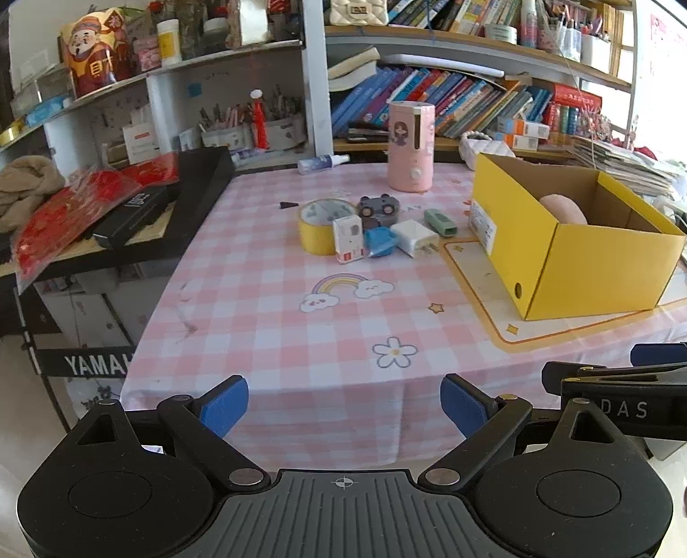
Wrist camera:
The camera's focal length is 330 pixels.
Prompt: closer one? the point at 264,47 / the point at 393,448
Response: point at 393,448

Prompt: How much farther from the viewer is the point at 83,343 than the point at 236,54 in cm? No need to be exact. Leave out the unit.
Response: 37

Prompt: What depth would a depth sensor at the camera report for the point at 338,180 in cm? No need to be exact. Leave out the unit.
Response: 66

